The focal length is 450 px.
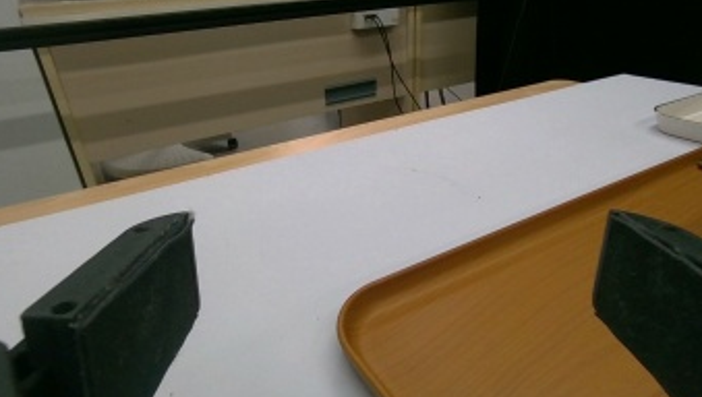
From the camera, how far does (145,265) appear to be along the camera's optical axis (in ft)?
0.244

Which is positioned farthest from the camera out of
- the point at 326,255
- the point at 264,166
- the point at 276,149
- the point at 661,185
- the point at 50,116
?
the point at 50,116

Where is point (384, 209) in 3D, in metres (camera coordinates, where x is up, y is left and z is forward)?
(-0.008, -0.023, 0.320)

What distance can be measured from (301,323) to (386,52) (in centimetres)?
148.0

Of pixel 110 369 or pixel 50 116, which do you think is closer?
pixel 110 369

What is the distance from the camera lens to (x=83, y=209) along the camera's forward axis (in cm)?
34.5

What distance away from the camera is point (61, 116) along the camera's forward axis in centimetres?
117.1

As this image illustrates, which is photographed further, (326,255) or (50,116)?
(50,116)

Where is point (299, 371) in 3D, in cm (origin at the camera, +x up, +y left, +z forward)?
(-7.5, 2.2, 19.2)

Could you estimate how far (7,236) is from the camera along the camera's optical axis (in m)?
0.311

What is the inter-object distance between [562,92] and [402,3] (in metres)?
0.764

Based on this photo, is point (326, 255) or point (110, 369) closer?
point (110, 369)

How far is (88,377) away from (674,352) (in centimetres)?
9.0

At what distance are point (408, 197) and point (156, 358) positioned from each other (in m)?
0.268

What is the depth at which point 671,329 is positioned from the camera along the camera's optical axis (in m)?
0.073

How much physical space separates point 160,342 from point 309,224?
0.741 ft

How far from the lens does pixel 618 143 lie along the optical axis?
41.0cm

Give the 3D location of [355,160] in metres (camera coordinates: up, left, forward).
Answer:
(0.035, -0.003, 0.407)

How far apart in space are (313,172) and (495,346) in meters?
0.230

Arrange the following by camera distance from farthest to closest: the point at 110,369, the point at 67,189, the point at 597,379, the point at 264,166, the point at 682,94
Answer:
the point at 67,189
the point at 682,94
the point at 264,166
the point at 597,379
the point at 110,369

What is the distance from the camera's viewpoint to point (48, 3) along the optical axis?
1.106 metres

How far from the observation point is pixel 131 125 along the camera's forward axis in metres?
1.274

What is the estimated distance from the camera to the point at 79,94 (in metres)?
1.179
